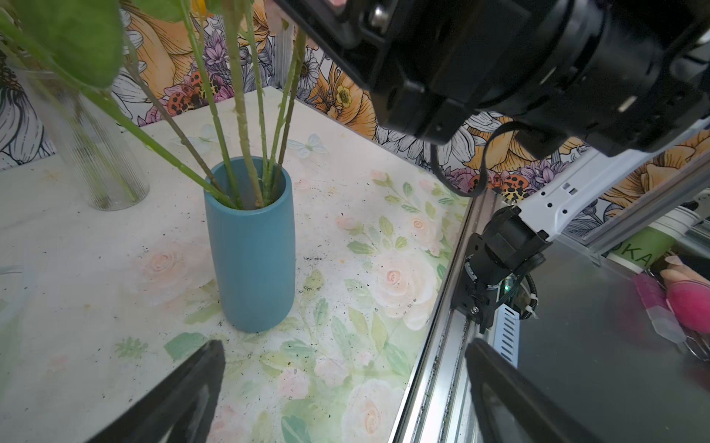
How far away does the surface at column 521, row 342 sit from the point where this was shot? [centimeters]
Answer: Approximately 41.7 centimeters.
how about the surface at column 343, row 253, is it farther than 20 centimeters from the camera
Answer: Yes.
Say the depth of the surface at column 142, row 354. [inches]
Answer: About 11.7 inches.
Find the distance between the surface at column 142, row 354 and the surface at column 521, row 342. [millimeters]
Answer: Approximately 551 millimeters.
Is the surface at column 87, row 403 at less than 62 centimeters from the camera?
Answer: Yes.
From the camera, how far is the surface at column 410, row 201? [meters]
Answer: Its depth is about 0.594 meters.
